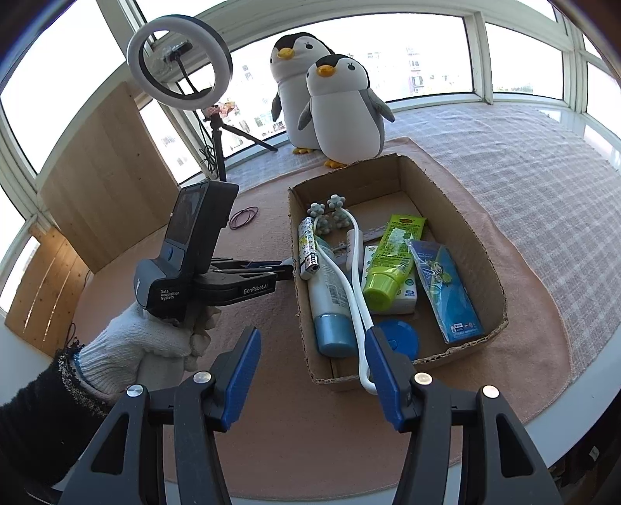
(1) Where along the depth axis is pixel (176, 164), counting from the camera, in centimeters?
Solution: 58.1cm
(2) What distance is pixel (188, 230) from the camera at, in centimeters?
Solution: 17.1cm
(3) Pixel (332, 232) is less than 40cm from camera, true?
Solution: yes
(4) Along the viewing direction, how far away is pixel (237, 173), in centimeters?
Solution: 56.8cm
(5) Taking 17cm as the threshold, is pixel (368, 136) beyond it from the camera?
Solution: yes
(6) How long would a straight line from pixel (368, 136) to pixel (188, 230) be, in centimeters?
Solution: 32.1cm
